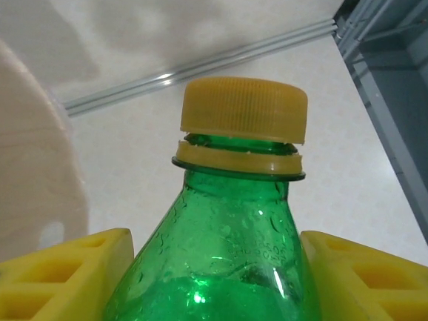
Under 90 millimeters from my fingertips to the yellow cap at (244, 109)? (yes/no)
yes
